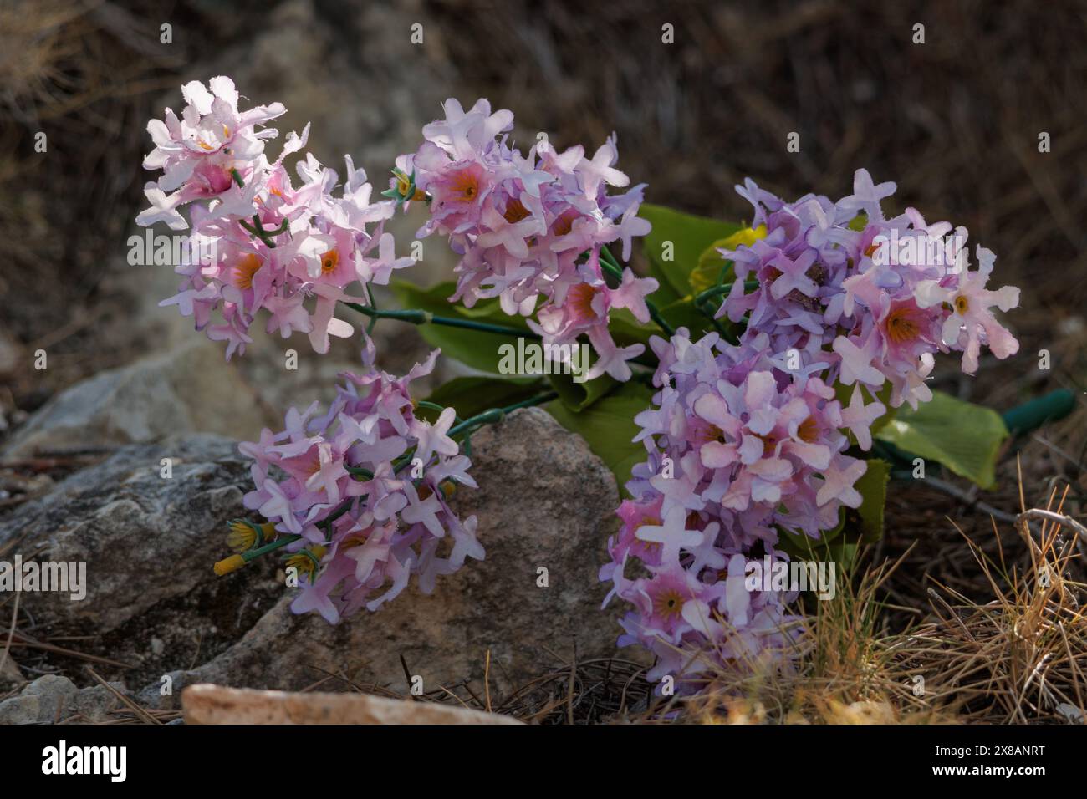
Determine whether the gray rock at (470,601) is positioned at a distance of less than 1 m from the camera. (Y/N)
Y
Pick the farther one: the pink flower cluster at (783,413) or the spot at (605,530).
the spot at (605,530)
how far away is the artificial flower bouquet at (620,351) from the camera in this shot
about 57.6 cm
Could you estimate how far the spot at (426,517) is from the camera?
about 53.8 cm
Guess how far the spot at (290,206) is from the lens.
about 54.0 cm
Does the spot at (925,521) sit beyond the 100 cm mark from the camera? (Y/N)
N
